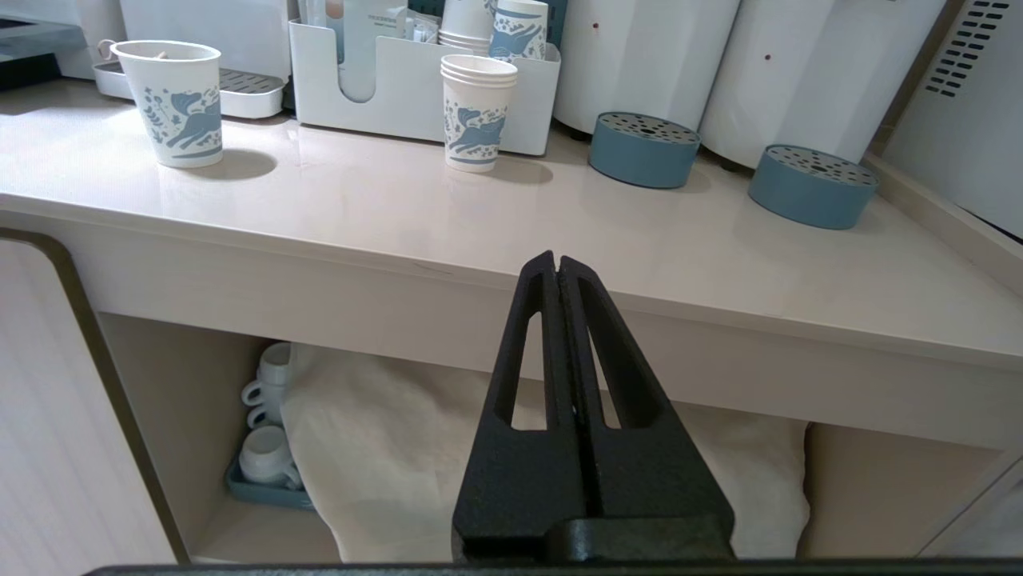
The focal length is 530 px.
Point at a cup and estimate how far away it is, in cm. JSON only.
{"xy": [172, 69], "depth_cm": 39.6}
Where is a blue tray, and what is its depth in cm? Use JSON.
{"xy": [250, 493], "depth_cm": 71.8}
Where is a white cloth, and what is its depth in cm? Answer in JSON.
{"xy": [381, 413], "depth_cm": 67.9}
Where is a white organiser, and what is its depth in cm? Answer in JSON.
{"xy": [403, 110], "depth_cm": 56.5}
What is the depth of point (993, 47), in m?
0.61
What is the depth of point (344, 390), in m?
0.68
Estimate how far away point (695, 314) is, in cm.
38.4
